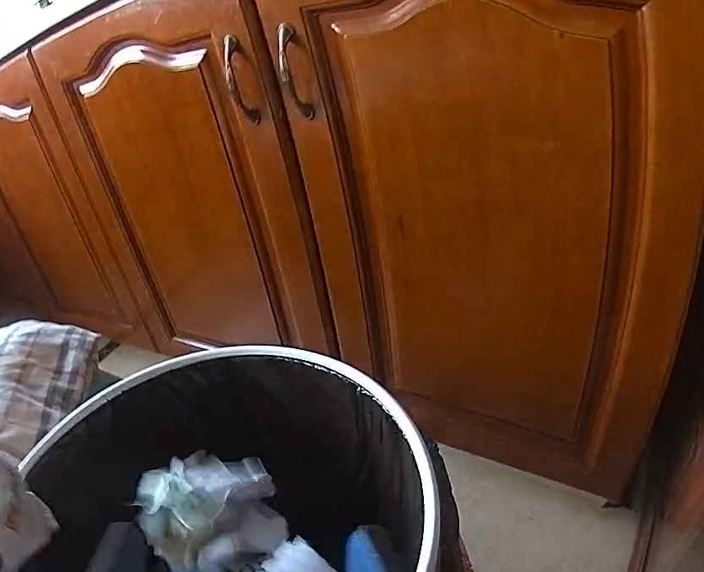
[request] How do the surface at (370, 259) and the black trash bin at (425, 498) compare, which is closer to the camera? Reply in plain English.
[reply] It's the black trash bin at (425, 498).
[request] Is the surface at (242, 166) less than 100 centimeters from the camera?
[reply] yes
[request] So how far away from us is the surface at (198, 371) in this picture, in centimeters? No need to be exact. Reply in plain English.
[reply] I'd estimate 26 centimeters.
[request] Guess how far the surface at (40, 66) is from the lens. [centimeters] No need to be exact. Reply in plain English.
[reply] Somewhere near 70 centimeters.
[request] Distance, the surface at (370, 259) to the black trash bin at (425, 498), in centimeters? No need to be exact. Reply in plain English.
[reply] It comes to 50 centimeters.
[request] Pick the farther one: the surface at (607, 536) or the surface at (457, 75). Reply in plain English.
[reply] The surface at (607, 536) is further away.
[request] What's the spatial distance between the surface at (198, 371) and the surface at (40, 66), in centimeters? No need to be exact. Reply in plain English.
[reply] Somewhere around 75 centimeters.
